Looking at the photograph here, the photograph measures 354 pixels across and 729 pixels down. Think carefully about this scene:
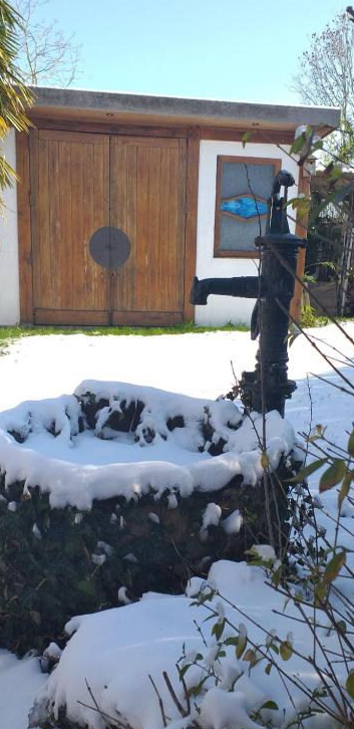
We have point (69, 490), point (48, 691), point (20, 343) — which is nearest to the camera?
point (48, 691)

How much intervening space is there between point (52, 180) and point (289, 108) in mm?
3480

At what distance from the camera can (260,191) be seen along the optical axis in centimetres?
995

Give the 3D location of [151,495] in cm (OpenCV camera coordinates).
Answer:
(-8, 39, 193)

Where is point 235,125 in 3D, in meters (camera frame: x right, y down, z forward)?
(0.84, -3.46, 9.37)

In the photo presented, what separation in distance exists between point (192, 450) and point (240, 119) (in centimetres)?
748

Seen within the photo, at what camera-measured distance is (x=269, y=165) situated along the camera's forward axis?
9791mm

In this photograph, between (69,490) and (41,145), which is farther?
(41,145)

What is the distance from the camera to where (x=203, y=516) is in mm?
1993

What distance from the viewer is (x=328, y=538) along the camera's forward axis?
278 centimetres

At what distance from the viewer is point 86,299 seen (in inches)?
382

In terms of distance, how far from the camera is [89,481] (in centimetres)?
191

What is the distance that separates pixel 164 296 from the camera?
9.81 meters

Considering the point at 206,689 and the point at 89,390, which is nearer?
the point at 206,689

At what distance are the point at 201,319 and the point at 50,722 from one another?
8.60m

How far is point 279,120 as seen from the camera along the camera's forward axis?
9.08m

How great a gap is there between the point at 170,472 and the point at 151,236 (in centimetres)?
804

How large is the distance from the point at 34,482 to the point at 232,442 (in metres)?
0.83

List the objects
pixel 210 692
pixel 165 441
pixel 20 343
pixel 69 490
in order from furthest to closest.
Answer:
pixel 20 343 > pixel 165 441 > pixel 69 490 > pixel 210 692

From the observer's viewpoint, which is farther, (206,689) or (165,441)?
(165,441)

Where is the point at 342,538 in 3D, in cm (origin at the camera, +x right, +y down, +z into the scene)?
(71, 75, 278)

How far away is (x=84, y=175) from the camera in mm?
9343

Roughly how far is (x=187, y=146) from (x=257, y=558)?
29.0ft
